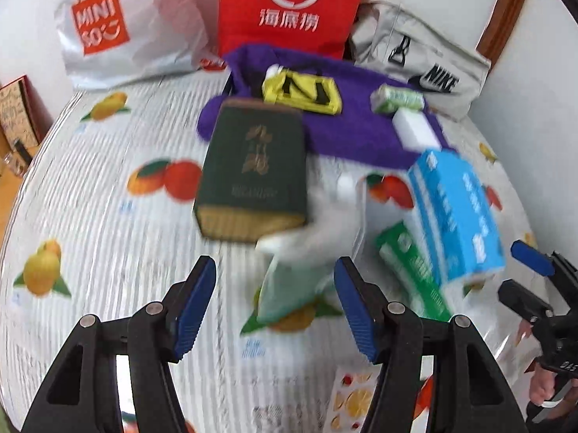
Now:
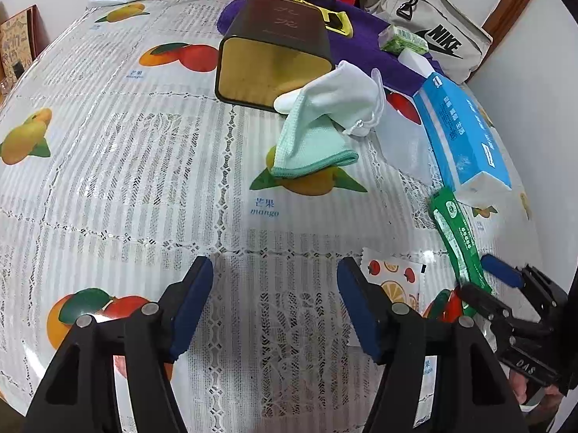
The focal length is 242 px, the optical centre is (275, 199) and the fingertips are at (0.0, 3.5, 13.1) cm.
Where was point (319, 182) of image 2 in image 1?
[300, 316]
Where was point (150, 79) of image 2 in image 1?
[141, 213]
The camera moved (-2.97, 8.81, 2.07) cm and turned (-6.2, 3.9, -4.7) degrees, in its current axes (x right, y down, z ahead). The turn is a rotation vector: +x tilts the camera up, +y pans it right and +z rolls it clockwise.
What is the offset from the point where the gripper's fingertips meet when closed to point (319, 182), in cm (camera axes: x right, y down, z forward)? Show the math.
Same point in image 1: (300, 316)
Lens distortion: too large to triangulate
Estimated depth ≈ 16.7 cm
Right of the camera = (x − centre x) × depth ÷ focal length = (319 − 275) × 16.7 ÷ 242 = 3.0 cm
Down from the camera = (y − centre y) × depth ÷ focal length = (182 − 199) × 16.7 ÷ 242 = -1.2 cm
Offset = (right, down, depth) − fingertips = (3.0, -1.2, 16.7) − (0.0, 3.5, 13.1) = (3.0, -4.7, 3.6) cm
If I closed now, would that point be between the fingertips? no
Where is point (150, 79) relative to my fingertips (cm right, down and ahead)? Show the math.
Same point in image 1: (141, 213)
Lens distortion: too large to triangulate
Estimated depth ≈ 17.4 cm
Right of the camera ≈ -11.0 cm
Down from the camera ≈ -10.6 cm
Offset = (right, down, depth) − fingertips = (-11.0, -10.6, 17.4) − (0.0, 3.5, 13.1) = (-11.0, -14.1, 4.3) cm
If I closed now, would that point be between the fingertips? no
